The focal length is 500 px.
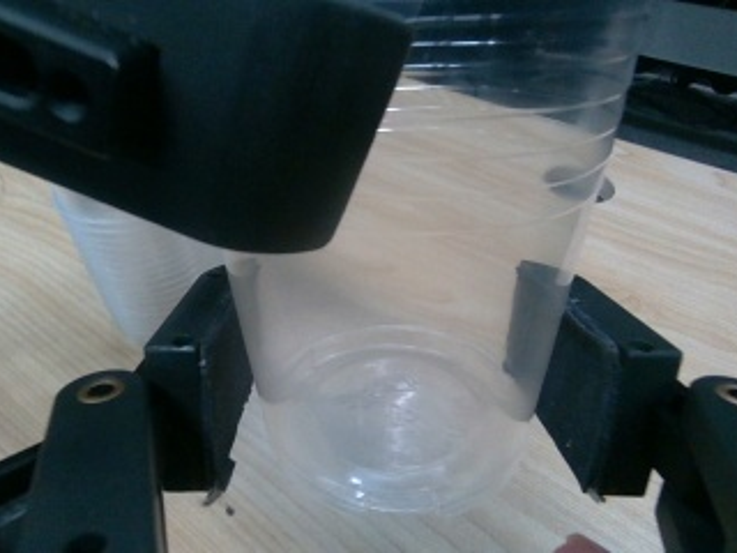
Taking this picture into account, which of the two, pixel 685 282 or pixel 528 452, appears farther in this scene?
pixel 685 282

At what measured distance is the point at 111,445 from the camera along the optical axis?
0.058m

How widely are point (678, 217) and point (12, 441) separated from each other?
0.433 m

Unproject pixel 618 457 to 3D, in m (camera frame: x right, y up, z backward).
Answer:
(0.039, -0.029, -0.082)

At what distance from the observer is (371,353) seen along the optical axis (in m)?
0.084

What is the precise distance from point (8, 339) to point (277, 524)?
18.9cm

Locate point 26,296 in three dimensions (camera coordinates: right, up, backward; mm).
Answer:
(-210, -12, -292)

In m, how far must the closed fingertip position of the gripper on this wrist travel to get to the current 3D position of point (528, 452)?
0.164

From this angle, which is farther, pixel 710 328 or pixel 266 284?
pixel 710 328

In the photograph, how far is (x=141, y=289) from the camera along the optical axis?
0.232 metres

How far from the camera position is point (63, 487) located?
0.171 feet

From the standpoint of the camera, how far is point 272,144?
35 mm

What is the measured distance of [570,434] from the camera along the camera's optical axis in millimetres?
89

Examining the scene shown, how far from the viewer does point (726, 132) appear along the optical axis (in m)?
1.666

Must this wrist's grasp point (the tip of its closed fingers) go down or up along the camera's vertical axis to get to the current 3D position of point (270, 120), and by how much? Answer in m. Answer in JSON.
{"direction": "up", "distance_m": 0.017}

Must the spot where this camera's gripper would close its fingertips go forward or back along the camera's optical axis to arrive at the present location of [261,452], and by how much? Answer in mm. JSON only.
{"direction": "forward", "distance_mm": 118}

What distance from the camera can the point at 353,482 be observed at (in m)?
0.096

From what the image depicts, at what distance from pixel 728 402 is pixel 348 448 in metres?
0.059

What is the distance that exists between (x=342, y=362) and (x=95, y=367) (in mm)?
227

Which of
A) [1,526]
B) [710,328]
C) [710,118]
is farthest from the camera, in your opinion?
[710,118]

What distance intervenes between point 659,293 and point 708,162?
1.516m

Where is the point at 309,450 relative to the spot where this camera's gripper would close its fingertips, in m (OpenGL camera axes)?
(-0.013, -0.027, 0.018)

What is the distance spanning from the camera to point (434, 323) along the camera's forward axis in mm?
81

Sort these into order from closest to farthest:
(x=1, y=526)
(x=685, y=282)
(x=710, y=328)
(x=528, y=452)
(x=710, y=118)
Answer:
(x=1, y=526)
(x=528, y=452)
(x=710, y=328)
(x=685, y=282)
(x=710, y=118)

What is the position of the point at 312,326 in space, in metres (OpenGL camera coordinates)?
(-0.009, -0.008, -0.081)

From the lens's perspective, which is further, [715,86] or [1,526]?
[715,86]
